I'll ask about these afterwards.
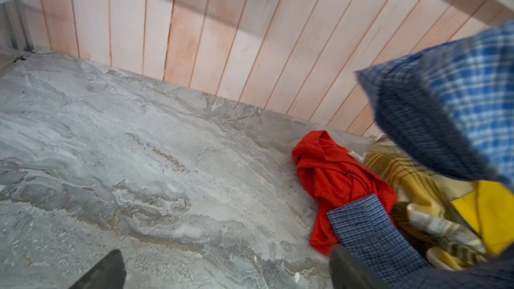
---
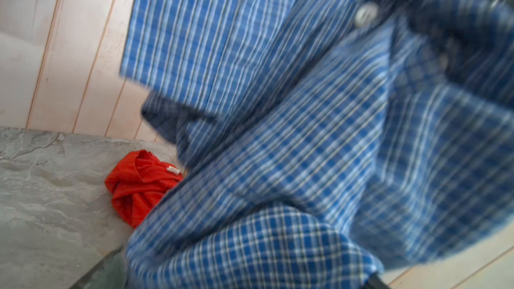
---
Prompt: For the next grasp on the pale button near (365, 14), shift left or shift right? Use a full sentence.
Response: To reach the pale button near (365, 14), the hand has to go right.

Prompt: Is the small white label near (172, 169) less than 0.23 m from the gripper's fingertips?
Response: nope

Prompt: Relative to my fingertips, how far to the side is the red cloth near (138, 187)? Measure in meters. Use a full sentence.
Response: Taken left-right from the claw, the red cloth near (138, 187) is located 0.155 m to the left.

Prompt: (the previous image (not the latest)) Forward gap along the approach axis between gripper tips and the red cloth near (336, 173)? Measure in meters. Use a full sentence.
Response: Along where the gripper points, the separation between its tips and the red cloth near (336, 173) is 0.253 m.

